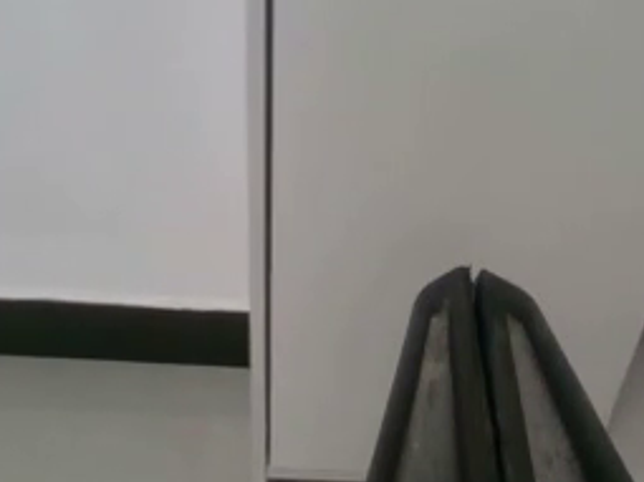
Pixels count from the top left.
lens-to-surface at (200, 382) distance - 54.3 cm
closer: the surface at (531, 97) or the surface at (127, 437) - The surface at (531, 97)
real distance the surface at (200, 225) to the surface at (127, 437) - 13.8 cm
